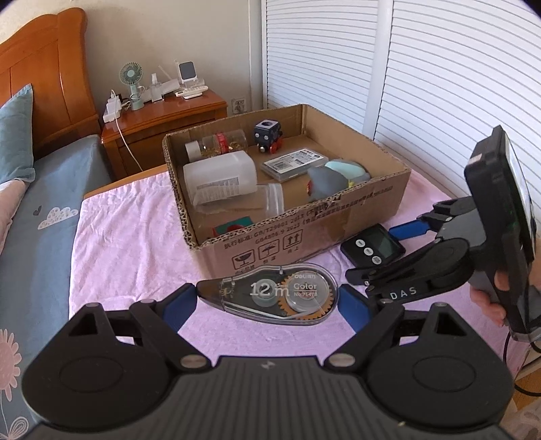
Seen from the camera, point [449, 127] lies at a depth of 424 mm.
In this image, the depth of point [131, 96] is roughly 808 mm.
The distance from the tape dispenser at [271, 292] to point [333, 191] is 158 mm.
